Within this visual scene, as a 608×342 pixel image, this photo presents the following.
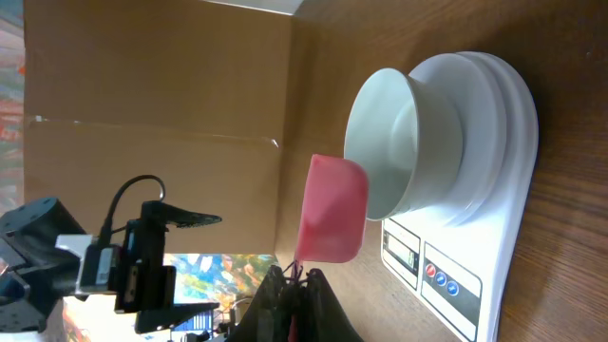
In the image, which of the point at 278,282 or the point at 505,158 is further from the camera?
the point at 505,158

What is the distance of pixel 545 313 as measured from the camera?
194mm

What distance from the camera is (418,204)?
0.729 feet

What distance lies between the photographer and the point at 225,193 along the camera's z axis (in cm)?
104.2

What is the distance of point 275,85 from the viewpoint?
40.24 inches

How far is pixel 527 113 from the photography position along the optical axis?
0.19 meters

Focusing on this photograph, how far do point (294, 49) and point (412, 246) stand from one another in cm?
81.4

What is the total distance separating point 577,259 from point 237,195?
95.3 centimetres

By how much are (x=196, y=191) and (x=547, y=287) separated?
96.5 centimetres

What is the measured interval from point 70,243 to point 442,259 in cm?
35.0

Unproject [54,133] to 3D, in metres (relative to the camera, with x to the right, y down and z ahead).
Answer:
(-0.728, -0.110, 0.901)

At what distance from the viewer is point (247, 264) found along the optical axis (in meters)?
2.72

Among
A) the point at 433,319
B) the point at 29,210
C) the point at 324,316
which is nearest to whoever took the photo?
the point at 324,316

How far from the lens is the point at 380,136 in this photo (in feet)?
0.98

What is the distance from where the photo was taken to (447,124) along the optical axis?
20.7 centimetres

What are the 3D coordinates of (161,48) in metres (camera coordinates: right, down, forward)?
(-0.426, -0.370, 0.931)

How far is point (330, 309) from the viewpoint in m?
0.07

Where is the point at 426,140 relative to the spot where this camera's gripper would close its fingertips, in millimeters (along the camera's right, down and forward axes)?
(79, -54, 99)

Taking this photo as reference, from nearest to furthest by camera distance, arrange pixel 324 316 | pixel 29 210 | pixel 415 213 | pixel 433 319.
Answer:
pixel 324 316
pixel 415 213
pixel 433 319
pixel 29 210

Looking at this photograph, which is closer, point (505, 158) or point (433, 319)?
point (505, 158)

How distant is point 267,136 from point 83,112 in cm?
55.4

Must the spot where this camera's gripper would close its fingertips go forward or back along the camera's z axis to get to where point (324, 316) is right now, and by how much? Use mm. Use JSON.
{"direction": "back", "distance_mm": 31}

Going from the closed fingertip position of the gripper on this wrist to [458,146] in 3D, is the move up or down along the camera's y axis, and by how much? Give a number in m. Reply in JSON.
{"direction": "up", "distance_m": 0.051}

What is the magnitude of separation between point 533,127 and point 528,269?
0.09 m

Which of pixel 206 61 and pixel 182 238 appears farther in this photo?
pixel 182 238

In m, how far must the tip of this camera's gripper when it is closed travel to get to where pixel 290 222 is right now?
0.81

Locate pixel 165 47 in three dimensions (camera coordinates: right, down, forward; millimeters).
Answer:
(-413, -374, 934)
